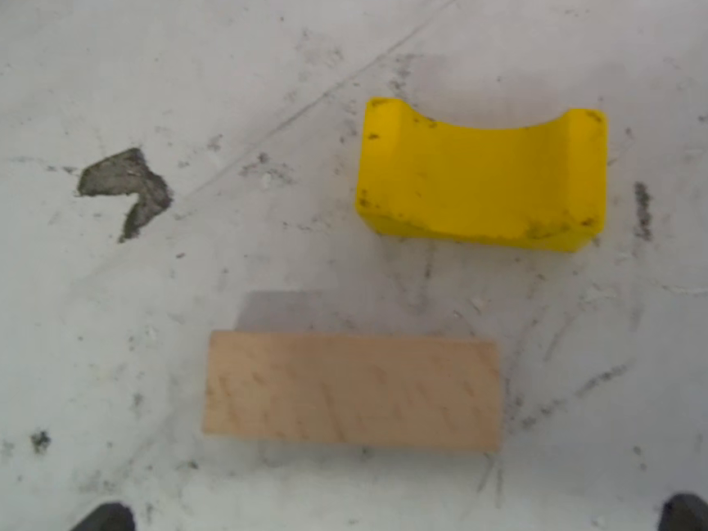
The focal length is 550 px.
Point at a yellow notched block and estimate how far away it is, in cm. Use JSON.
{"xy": [507, 187], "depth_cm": 14.4}
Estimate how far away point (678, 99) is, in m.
0.157
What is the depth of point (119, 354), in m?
0.163
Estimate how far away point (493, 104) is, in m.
0.164
